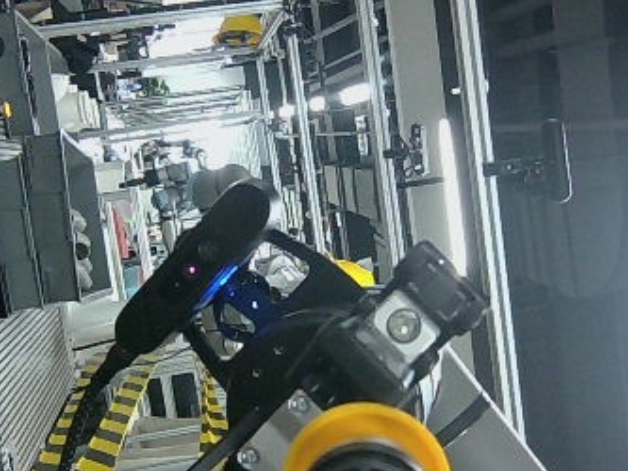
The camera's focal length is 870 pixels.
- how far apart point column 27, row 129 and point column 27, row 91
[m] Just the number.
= 0.101
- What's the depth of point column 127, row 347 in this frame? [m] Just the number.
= 0.349
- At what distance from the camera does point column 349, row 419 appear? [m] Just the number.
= 0.205
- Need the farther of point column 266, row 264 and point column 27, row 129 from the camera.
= point column 27, row 129
